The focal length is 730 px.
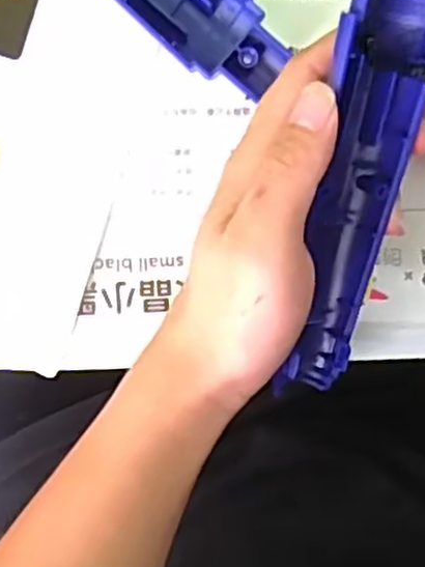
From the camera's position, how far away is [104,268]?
30.8 centimetres

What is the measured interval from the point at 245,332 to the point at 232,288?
15 mm

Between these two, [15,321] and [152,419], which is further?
[15,321]

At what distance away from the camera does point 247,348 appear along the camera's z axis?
0.24m

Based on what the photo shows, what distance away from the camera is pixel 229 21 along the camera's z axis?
314mm

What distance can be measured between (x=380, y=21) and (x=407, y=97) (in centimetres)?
2.8

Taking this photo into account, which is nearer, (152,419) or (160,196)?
(152,419)

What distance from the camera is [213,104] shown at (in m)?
0.32

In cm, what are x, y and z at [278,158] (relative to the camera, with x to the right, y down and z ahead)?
(2.1, -3.9, 23.6)

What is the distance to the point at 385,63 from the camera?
25.9cm

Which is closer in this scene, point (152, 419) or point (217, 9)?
point (152, 419)

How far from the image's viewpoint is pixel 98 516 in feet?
0.84

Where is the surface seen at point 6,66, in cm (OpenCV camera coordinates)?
(-8.7, -9.1, 31.0)

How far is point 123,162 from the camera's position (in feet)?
1.03

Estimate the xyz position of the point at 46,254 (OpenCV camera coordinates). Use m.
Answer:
(-0.069, -0.012, 0.303)

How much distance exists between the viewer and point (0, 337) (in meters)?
0.30

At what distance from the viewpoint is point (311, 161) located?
0.780 feet

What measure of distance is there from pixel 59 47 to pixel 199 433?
0.565 ft

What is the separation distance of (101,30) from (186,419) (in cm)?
17.0

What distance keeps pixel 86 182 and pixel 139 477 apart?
127 mm
